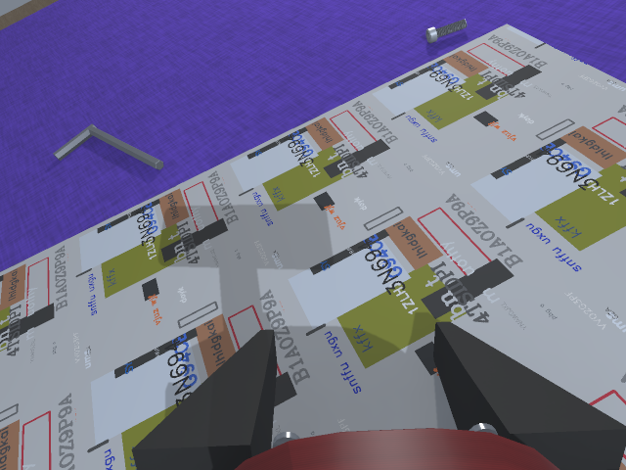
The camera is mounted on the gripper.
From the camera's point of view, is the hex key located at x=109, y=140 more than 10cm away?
Yes
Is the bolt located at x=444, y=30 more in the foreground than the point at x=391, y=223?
No
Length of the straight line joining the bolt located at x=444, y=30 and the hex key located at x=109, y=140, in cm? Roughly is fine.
~20cm
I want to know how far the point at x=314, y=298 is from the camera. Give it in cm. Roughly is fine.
~17cm
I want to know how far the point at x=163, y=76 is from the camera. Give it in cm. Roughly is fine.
~31cm
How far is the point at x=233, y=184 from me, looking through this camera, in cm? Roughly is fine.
~22cm
